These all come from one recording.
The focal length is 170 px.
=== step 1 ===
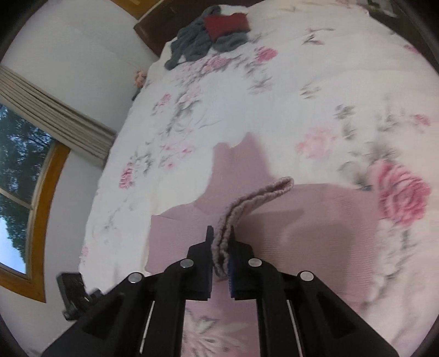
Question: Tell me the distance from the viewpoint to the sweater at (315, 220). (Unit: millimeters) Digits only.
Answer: 217

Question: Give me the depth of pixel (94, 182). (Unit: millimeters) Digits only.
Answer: 1192

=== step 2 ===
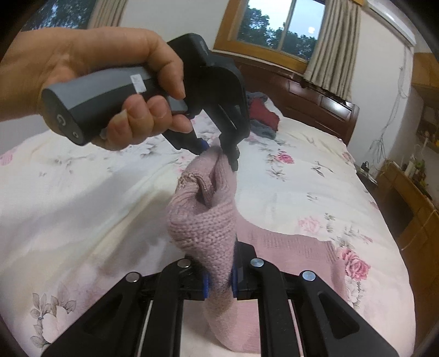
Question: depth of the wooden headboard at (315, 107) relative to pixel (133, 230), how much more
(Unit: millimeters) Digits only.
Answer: 1046

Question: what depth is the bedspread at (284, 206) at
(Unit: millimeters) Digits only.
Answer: 457

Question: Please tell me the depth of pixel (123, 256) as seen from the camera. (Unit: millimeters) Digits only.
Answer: 226

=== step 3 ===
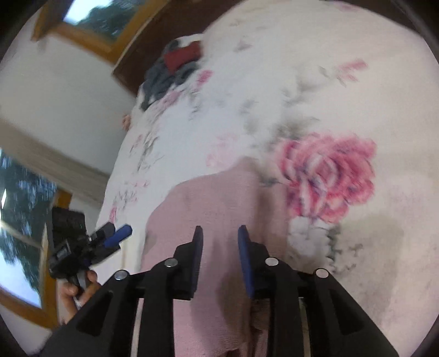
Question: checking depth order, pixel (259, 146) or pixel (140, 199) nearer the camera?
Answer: pixel (259, 146)

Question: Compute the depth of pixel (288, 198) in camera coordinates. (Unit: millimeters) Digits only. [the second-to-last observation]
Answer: 490

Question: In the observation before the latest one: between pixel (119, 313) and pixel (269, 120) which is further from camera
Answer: pixel (269, 120)

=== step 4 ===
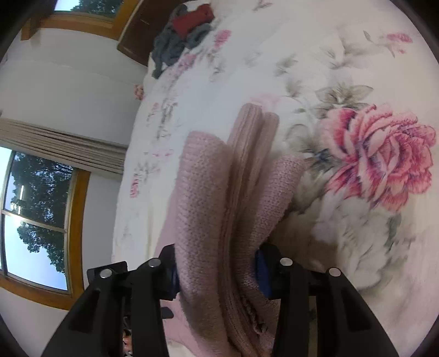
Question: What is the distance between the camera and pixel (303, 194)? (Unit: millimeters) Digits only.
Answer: 149

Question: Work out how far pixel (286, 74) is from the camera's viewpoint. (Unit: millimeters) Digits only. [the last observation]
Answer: 189

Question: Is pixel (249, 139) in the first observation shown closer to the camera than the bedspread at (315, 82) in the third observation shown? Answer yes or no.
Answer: no

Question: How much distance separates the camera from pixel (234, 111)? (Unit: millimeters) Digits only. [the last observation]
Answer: 276

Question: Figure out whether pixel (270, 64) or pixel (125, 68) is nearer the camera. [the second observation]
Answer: pixel (125, 68)

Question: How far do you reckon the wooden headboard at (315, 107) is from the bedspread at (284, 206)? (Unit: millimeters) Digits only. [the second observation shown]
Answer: 1416

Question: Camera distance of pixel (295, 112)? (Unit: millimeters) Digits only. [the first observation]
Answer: 306

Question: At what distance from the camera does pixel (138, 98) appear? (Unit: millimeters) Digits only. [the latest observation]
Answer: 1548

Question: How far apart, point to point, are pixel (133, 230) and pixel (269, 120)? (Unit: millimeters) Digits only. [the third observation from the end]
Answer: 1058

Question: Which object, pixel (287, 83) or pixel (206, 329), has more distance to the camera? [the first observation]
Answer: pixel (287, 83)

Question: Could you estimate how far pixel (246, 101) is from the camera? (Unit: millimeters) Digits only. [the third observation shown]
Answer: 280

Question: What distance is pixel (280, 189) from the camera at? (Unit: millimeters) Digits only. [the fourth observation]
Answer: 90

